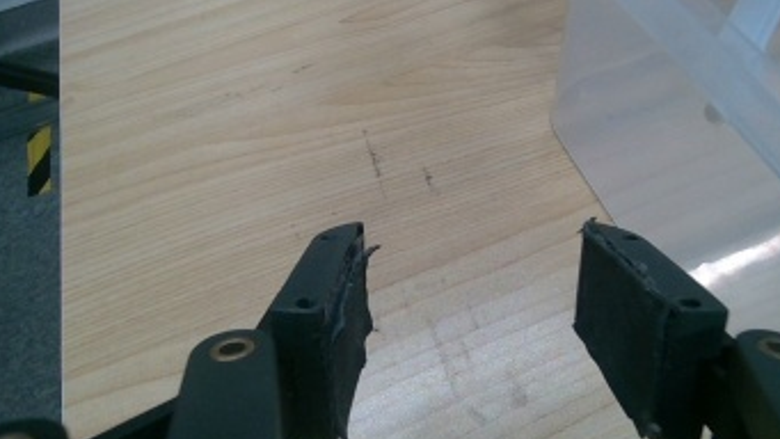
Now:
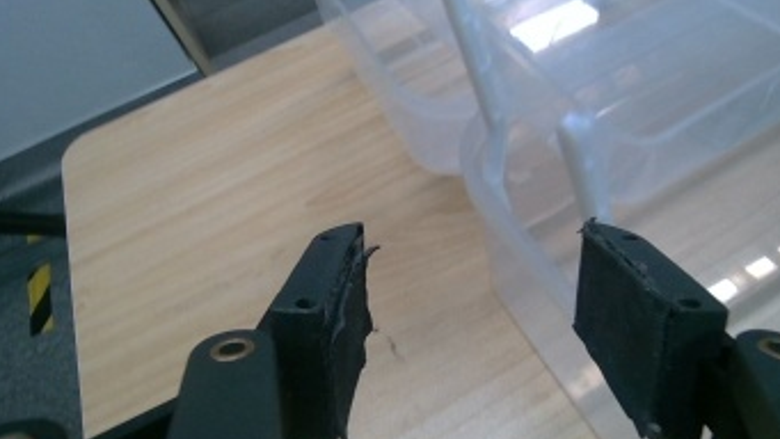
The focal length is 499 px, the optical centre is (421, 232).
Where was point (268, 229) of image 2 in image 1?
[294, 43]
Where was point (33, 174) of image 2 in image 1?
[38, 32]
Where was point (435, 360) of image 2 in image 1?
[477, 197]
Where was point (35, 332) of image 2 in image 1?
[32, 193]
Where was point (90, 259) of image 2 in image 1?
[84, 54]
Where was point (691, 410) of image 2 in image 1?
on the gripper
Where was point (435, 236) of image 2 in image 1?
[491, 69]
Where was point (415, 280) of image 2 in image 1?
[461, 111]
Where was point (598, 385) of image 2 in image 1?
[670, 243]
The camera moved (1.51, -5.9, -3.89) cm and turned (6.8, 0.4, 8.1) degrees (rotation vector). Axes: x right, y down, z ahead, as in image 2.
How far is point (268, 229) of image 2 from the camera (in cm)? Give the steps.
In image 1: (294, 43)
Lens distortion: small
With the camera's turn undone = (294, 43) rotated by (-6.8, -0.4, -8.1) degrees = (274, 127)
Parallax in y = 127 − 229 = -102 px
Pixels from centre = 127 − 232 = -105 px
Depth = (focal length × move down − pixels from centre × move ahead) ÷ parallax = (499 × (-5.9) − (-105) × (-3.89)) ÷ (-102) = (-2944.1 − 408.45) ÷ (-102) = -3352.55 ÷ (-102) = 32.9 cm
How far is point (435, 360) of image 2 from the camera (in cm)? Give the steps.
In image 1: (477, 197)
Lens distortion: small
With the camera's turn undone = (477, 197) rotated by (-6.8, -0.4, -8.1) degrees = (472, 249)
Parallax in y = 249 − 360 = -111 px
Pixels from centre = 249 − 232 = 17 px
Depth = (focal length × move down − pixels from centre × move ahead) ÷ parallax = (499 × (-5.9) − 17 × (-3.89)) ÷ (-111) = (-2944.1 − (-66.13)) ÷ (-111) = -2877.97 ÷ (-111) = 25.9 cm
